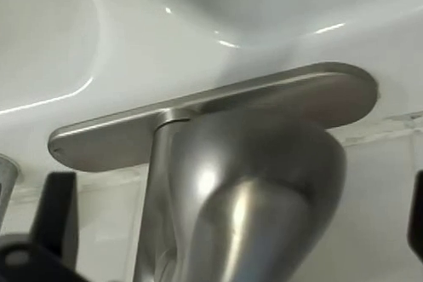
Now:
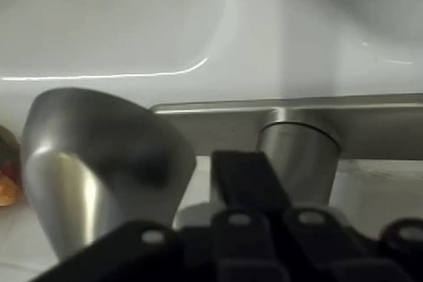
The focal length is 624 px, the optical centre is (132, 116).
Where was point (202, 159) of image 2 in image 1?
[112, 174]
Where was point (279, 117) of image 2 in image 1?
[167, 117]
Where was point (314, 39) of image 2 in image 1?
[181, 40]
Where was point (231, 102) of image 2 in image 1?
[123, 113]
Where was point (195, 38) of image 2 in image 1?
[80, 60]
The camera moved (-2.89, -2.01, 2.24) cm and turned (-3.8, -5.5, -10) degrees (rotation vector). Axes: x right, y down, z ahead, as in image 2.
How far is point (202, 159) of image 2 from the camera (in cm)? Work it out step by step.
In image 1: (112, 174)
Lens distortion: small
With the camera's turn undone = (112, 174) rotated by (3.8, 5.5, 10) degrees = (165, 134)
Disparity in x = 165 - 202 = -37 px
Pixels from centre = 165 - 132 = 33 px
Depth = (focal length × move right - pixels from centre × move ahead) / disparity = (624 × (-2.89) - 33 × 2.24) / (-37) = (-1803.36 - 73.92) / (-37) = -1877.28 / (-37) = 50.7 cm
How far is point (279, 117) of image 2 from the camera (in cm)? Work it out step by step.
In image 1: (167, 117)
Lens distortion: small
With the camera's turn undone = (167, 117) rotated by (3.8, 5.5, 10) degrees = (230, 87)
Disparity in x = 230 - 279 = -49 px
Pixels from centre = 230 - 132 = 98 px
Depth = (focal length × move right - pixels from centre × move ahead) / disparity = (624 × (-2.89) - 98 × 2.24) / (-49) = (-1803.36 - 219.52) / (-49) = -2022.88 / (-49) = 41.3 cm
